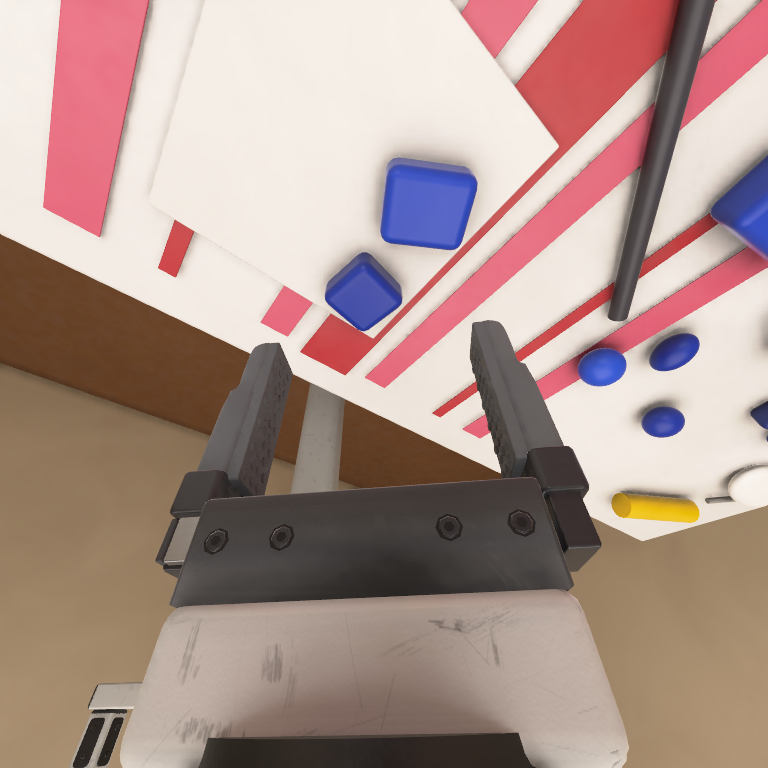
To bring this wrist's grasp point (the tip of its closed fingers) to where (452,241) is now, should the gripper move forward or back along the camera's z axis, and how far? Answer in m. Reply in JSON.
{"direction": "forward", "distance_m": 0.113}

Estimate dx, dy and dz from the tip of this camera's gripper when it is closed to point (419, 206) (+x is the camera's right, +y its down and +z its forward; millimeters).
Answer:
(26, -103, 96)

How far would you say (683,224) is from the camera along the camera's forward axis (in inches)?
10.49

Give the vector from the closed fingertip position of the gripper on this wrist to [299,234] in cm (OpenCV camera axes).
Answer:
(-6.1, -10.0, 13.1)

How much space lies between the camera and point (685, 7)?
176 millimetres

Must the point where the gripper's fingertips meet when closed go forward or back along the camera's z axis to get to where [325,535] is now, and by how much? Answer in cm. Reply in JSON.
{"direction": "back", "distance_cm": 6.5}

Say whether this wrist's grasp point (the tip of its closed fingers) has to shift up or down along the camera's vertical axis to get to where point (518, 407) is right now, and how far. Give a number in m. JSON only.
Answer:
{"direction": "down", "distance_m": 0.019}

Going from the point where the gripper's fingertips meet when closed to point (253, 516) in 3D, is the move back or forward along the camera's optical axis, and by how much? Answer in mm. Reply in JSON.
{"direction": "back", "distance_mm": 61}

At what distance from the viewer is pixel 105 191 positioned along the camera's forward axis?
0.239 meters

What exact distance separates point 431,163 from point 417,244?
0.049 metres

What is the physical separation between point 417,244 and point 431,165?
0.157 ft

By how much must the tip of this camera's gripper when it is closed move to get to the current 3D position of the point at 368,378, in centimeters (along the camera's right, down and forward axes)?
(-1.4, 0.7, 24.7)

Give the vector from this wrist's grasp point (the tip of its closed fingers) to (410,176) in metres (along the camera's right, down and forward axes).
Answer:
(0.019, -0.115, 0.084)

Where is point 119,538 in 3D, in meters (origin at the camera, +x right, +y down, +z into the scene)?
(-0.969, 0.566, 1.266)

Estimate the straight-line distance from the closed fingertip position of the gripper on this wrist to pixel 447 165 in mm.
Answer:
166

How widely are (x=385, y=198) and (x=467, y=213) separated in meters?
0.055

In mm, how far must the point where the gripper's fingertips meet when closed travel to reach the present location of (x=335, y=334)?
211

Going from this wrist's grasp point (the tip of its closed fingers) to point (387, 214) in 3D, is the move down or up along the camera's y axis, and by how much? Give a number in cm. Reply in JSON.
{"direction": "up", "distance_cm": 10.0}

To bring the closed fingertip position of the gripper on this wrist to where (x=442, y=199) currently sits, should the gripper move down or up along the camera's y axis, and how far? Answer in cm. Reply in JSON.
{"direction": "up", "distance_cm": 10.6}

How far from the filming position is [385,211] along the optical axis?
230 mm
